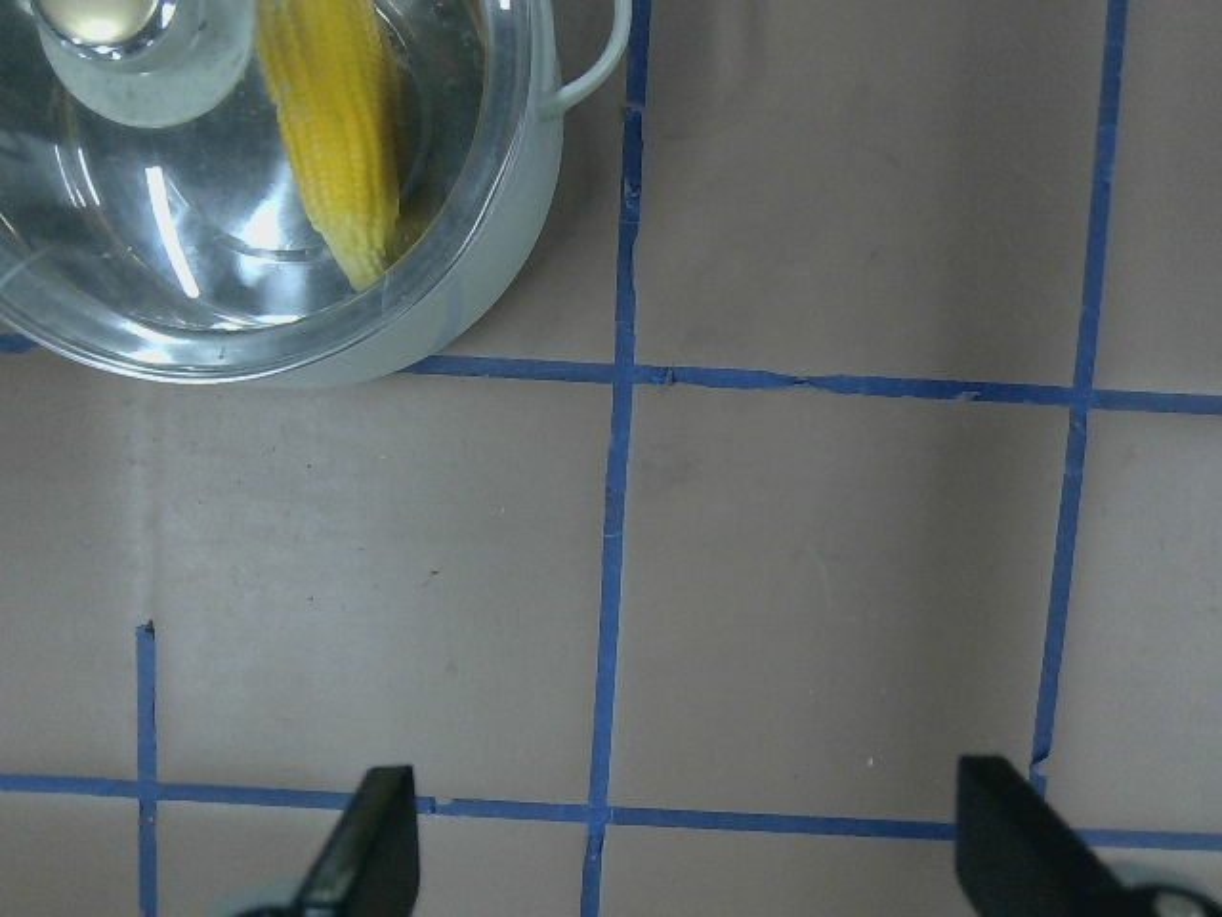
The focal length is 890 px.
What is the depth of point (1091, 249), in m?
0.452
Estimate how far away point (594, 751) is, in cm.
48.0
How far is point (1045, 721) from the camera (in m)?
0.478
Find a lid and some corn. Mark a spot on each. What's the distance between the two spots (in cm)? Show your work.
Lid: at (184, 243), depth ≈ 40.6 cm
Corn: at (325, 48), depth ≈ 35.3 cm
Difference across the image ≈ 10.4 cm
Depth difference = 40.6 − 35.3 = 5.3 cm
Distance = √(difference across the image² + depth difference²) = √(10.4² + 5.3²) = 11.7 cm
